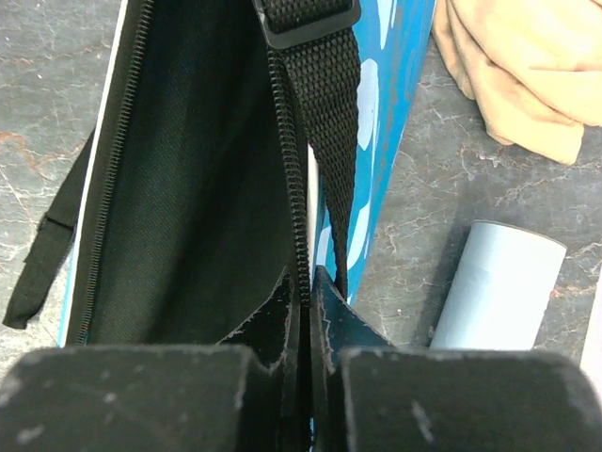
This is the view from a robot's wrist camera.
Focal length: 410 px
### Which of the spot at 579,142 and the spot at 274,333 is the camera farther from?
the spot at 579,142

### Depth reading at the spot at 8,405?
approx. 3.2 centimetres

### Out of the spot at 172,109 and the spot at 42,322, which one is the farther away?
the spot at 42,322

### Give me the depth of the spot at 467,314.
approx. 28.3 centimetres

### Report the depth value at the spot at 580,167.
approx. 34.2 centimetres

